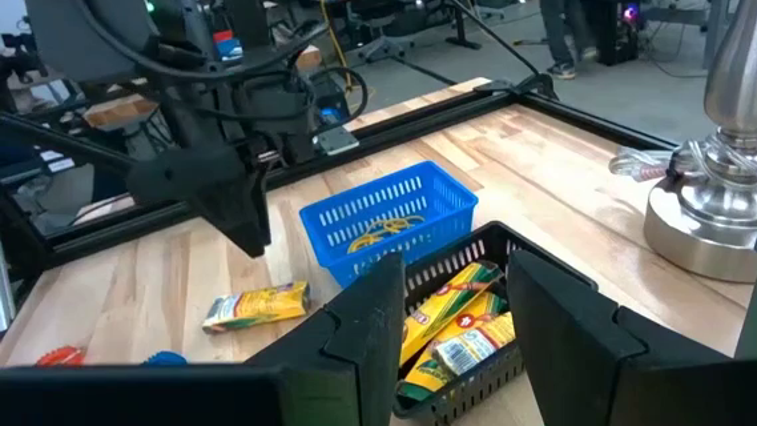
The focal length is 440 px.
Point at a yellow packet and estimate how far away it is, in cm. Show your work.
Pixel: (241, 310)
Edge pixels: (207, 317), (308, 296)
Size in pixels = √((308 − 207)² + (317 − 296)²) = 103 px
True size ≈ 9.6 cm
Depth = focal length × true size / size in pixels = 440 × 9.6 / 103 = 41.0 cm
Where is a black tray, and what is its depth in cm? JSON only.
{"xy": [488, 244], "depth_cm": 36.7}
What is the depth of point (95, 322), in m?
0.443
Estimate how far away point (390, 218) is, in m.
0.483
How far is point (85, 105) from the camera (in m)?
1.421
